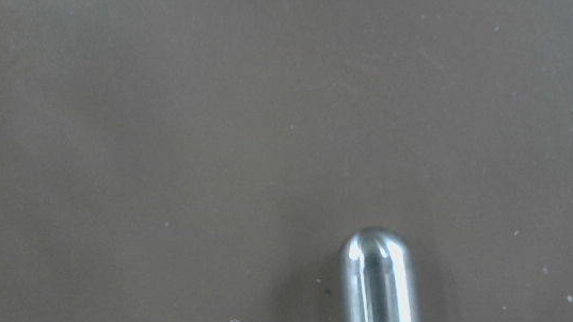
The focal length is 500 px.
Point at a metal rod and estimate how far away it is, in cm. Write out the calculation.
Position in the image: (378, 277)
Opposite edges: (345, 318), (417, 311)
Apparent size = sqrt((417 - 345)**2 + (318 - 311)**2) = 72 px
Real size ~ 2.4 cm
Depth = focal length * real size / apparent size = 500 * 2.4 / 72 = 16.7 cm
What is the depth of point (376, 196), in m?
0.171
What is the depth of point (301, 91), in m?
0.177
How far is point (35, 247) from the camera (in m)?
0.178
